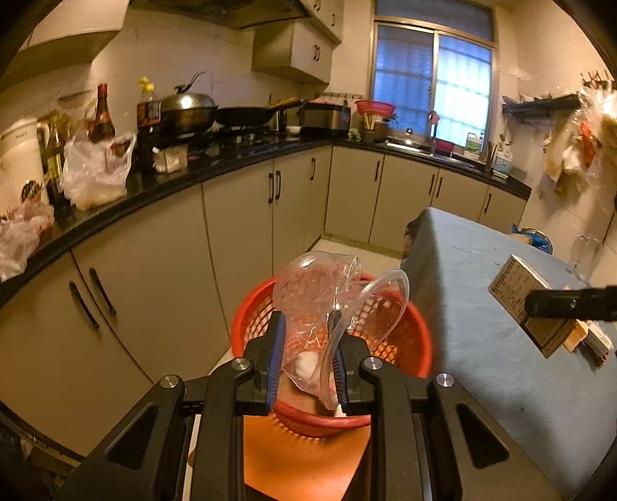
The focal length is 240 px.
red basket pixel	(417, 339)
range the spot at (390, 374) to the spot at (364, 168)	1577 mm.
